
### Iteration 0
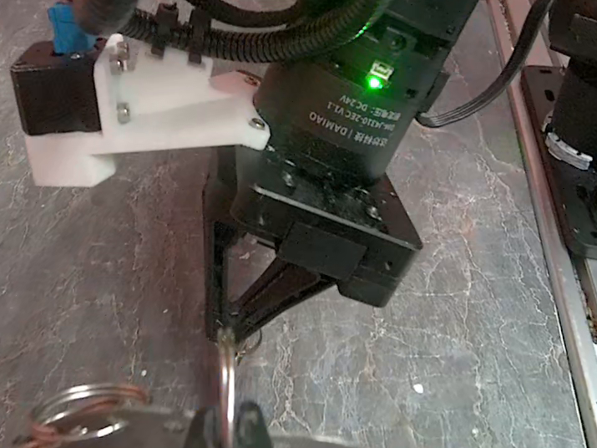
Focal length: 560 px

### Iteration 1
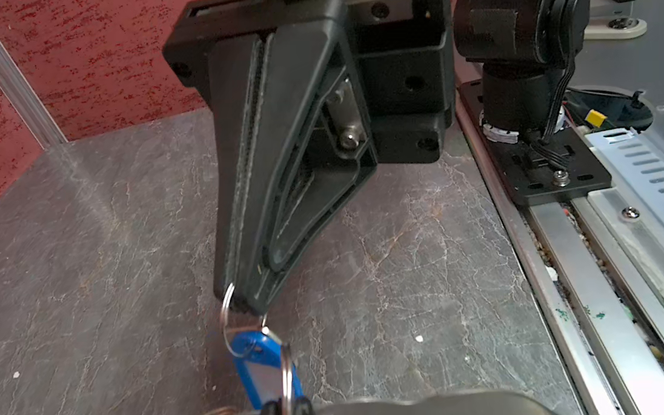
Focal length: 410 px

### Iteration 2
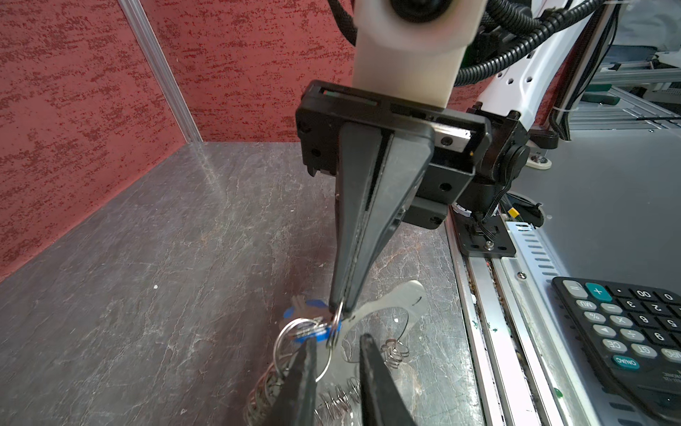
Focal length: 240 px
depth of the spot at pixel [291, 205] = 18.4 in.
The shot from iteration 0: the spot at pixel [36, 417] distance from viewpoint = 11.6 in.
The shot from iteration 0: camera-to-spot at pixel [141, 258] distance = 14.8 in.
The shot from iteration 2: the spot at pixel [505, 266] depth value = 12.7 in.
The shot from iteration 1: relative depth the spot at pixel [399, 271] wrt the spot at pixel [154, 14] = -12.2 in.
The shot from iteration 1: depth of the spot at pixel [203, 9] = 5.7 in.
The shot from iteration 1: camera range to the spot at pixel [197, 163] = 21.0 in.
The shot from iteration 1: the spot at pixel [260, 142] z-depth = 4.7 in.
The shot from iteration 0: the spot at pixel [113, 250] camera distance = 14.9 in.
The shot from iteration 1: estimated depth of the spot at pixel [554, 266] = 12.3 in.
